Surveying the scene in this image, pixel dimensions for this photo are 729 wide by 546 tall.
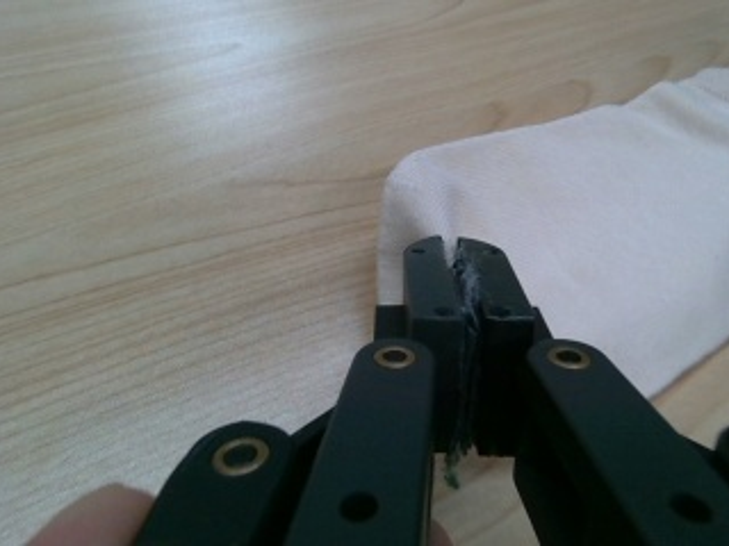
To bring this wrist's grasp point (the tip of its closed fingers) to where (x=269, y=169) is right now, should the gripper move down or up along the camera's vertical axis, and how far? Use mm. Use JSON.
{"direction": "up", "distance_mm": 38}

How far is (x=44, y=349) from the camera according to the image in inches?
4.47

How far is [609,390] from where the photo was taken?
0.208ft

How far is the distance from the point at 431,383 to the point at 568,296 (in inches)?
2.84

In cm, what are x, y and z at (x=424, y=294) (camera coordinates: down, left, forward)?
(0.4, -1.1, 8.6)

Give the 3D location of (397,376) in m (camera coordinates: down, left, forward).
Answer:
(0.014, -0.005, 0.069)

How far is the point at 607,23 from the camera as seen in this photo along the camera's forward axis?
20.9cm

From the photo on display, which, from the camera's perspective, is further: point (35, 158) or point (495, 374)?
point (35, 158)

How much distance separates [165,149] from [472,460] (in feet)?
0.387

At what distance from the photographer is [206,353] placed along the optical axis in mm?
117

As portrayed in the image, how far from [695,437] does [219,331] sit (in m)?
0.119

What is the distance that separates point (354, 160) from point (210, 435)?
105 millimetres

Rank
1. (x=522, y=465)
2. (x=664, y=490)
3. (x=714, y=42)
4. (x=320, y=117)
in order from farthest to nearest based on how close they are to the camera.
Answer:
(x=714, y=42) → (x=320, y=117) → (x=522, y=465) → (x=664, y=490)

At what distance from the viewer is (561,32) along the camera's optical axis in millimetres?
200

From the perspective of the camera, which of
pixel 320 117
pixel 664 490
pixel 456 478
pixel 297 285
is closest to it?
pixel 664 490

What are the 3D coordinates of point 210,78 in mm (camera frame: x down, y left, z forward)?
(-63, 49, 162)

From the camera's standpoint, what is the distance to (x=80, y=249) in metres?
0.127

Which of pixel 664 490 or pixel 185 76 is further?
pixel 185 76

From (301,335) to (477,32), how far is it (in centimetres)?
14.5

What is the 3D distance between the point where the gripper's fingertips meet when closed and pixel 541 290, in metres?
0.030

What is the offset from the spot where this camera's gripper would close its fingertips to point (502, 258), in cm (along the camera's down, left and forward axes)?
(-1.0, -0.9, -1.6)

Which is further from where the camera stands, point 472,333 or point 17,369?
point 17,369

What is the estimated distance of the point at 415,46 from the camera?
183 millimetres

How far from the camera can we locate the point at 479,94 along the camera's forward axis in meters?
0.174

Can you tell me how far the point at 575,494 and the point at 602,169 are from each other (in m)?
0.126

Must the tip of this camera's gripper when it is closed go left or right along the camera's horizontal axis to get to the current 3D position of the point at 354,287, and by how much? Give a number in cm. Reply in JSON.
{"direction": "left", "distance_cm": 2.1}

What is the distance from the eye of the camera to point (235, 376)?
0.115m
